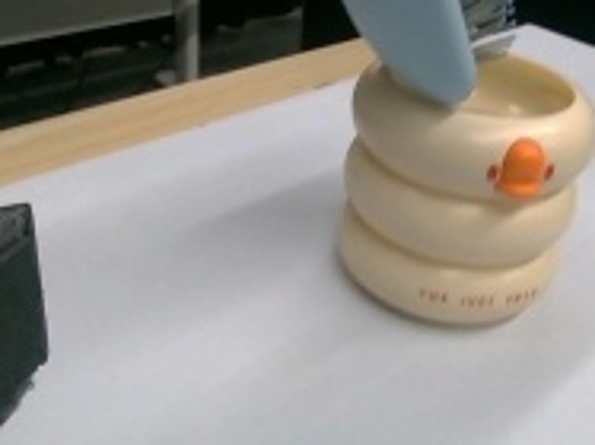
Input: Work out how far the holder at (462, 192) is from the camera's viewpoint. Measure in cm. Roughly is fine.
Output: 26 cm
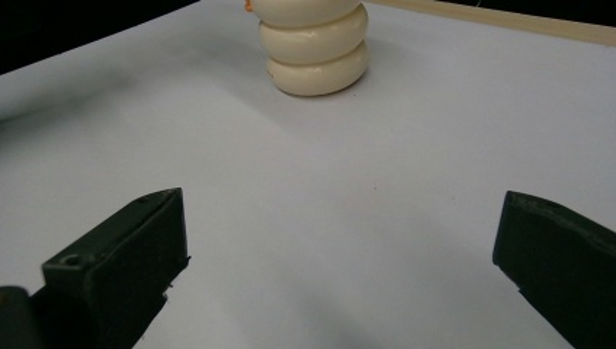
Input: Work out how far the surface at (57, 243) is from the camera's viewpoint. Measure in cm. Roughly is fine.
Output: 23 cm
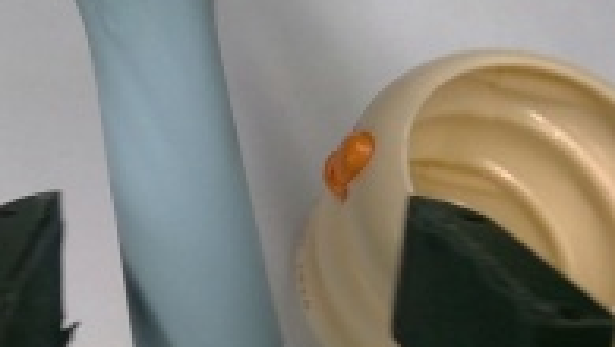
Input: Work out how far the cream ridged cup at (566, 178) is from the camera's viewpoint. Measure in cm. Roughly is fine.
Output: 25 cm
